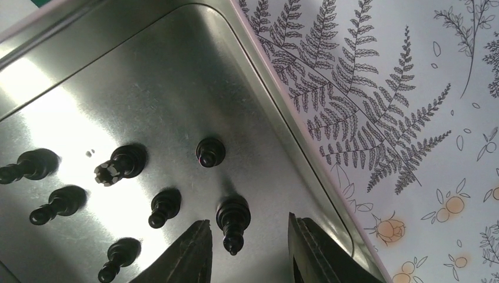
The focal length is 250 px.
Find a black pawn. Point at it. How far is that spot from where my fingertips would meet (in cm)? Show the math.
Where the fingertips would meet: pixel (255, 233), depth ≈ 9.5 cm
Black pawn: pixel (123, 250), depth ≈ 14.0 cm
Forward = object depth − fingertip depth = 14.0 − 9.5 = 4.5 cm
Right of the fingertips ≈ -7.3 cm
Down from the fingertips ≈ 2.6 cm
Distance = √(forward² + right² + down²) = √(4.5² + (-7.3)² + 2.6²) = 9.0 cm
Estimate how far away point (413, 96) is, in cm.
14.8
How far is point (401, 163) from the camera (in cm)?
15.5
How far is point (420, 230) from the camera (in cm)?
16.4
